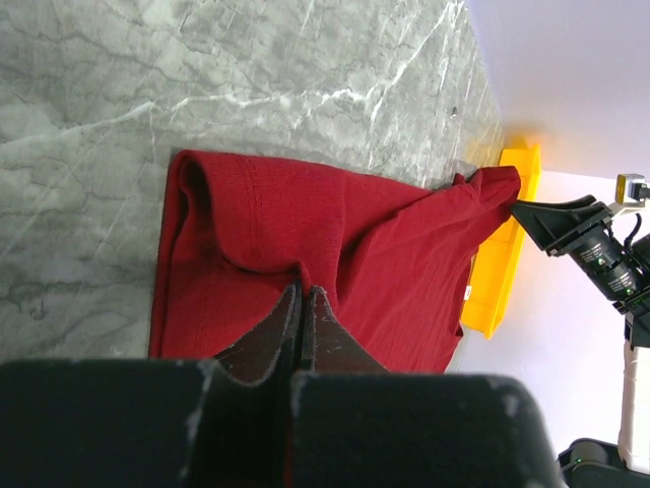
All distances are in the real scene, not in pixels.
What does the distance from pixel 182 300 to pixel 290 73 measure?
0.377 ft

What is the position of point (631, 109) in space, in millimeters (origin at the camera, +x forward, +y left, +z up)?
(533, -417, 186)

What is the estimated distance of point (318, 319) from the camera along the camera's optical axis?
106 millimetres

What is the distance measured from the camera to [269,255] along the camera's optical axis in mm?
191

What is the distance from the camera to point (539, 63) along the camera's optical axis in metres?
0.472

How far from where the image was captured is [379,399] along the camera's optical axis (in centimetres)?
3.2

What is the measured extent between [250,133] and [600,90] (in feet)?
1.733

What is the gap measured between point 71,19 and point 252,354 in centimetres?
10.2

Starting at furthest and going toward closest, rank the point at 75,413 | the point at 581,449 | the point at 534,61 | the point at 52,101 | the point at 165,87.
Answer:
the point at 581,449 > the point at 534,61 > the point at 165,87 > the point at 52,101 > the point at 75,413

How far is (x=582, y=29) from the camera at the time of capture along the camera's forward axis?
0.391 m

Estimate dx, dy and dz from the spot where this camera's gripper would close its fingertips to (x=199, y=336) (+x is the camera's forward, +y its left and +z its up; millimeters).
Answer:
(25, 49, -22)

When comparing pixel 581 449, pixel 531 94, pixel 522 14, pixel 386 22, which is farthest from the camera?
pixel 581 449

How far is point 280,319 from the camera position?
0.349 ft

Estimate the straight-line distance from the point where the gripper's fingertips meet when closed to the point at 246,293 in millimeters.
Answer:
49

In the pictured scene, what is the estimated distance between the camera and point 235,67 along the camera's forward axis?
0.158m

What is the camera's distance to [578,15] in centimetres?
37.2

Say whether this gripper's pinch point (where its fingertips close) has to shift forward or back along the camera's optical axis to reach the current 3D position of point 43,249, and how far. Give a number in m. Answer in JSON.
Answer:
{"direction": "back", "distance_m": 0.035}

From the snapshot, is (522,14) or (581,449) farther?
(581,449)

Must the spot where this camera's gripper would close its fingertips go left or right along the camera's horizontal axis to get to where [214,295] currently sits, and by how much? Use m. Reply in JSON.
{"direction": "left", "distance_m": 0.042}

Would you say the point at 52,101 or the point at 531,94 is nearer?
the point at 52,101

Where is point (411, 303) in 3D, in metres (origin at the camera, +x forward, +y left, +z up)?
(0.455, -0.101, -0.065)

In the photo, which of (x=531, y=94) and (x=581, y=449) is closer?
(x=531, y=94)

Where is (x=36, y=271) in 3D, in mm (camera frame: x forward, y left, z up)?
(114, 83, -7)

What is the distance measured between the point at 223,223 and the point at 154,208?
3.0 centimetres

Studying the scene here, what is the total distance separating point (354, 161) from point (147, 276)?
158mm

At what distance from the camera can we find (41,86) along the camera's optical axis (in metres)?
0.104

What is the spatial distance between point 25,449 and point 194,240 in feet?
0.444
